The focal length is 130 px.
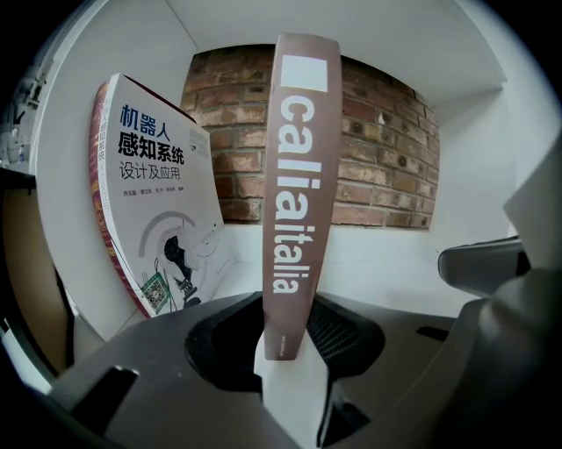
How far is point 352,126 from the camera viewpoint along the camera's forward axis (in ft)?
0.886

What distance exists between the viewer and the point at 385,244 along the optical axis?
0.930 feet

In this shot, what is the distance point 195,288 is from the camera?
143 millimetres

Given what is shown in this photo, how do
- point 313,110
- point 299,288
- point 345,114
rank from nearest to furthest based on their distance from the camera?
point 313,110, point 299,288, point 345,114

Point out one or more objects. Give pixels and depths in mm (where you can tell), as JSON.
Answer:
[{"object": "white book", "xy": [154, 210]}, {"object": "brown book", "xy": [294, 203], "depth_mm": 54}, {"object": "brick back wall", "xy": [377, 148], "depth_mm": 287}]

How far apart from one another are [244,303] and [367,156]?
0.407 m

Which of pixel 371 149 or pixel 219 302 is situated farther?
pixel 371 149

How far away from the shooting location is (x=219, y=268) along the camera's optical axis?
0.212 m

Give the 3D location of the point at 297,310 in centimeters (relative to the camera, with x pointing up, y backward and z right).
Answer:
(-5.2, -7.3, 0.9)

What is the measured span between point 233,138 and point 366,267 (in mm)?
423

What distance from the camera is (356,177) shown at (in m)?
0.310

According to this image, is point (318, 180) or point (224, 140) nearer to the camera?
point (318, 180)

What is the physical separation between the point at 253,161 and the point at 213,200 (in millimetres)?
139

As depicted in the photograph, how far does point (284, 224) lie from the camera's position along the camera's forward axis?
5.7 centimetres

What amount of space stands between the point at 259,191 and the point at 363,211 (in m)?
0.289

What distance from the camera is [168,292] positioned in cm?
10.0

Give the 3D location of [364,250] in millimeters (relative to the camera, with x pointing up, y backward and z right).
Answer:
(-58, -282, 196)

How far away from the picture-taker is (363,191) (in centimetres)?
32.1
